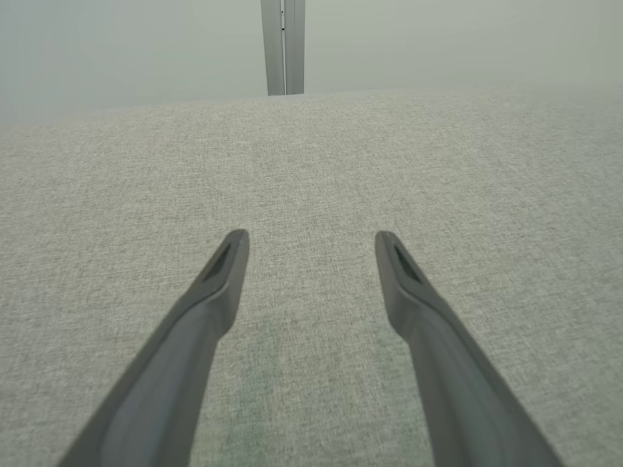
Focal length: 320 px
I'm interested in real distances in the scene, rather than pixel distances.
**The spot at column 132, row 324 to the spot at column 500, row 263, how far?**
about 0.172 meters

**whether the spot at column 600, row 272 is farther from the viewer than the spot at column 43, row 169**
no

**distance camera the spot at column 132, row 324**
about 0.131 meters

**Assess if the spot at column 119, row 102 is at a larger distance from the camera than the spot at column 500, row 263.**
yes

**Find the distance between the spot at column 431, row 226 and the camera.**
about 0.173 meters

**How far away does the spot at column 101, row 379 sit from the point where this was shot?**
about 0.117 meters

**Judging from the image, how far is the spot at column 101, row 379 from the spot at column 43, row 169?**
about 0.173 meters

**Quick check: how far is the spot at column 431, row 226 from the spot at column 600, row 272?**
about 0.083 meters

